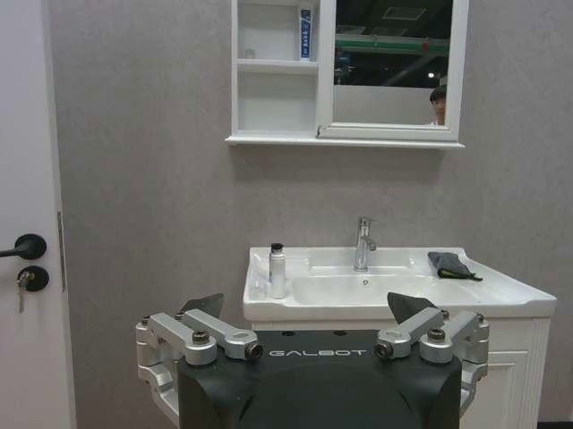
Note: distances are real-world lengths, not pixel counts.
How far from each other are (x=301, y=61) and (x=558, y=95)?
0.976m

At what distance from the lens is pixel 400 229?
1.316 m

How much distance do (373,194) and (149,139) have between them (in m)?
0.811

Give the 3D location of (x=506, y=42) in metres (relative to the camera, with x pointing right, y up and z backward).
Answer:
(0.782, 0.638, -1.244)

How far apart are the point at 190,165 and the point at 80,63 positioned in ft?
1.576

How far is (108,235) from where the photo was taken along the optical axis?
4.031 feet

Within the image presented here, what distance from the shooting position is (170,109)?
1.191 meters

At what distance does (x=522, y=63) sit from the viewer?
4.136 feet

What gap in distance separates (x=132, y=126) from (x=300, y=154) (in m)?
0.578

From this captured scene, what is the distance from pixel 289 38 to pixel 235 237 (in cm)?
70.8

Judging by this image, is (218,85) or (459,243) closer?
(218,85)

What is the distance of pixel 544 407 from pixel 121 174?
6.256ft

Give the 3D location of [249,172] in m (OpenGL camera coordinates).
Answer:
(-0.135, 0.169, -1.242)

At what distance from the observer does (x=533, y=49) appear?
4.123ft

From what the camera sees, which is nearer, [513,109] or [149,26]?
[149,26]

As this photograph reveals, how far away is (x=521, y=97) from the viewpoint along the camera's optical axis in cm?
128.0

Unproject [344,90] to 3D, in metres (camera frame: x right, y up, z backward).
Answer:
(0.187, 0.431, -1.165)

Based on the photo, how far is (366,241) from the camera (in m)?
1.209

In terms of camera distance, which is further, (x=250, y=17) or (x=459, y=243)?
(x=459, y=243)

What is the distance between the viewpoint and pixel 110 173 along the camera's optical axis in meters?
1.200

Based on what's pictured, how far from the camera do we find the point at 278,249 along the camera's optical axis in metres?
0.944
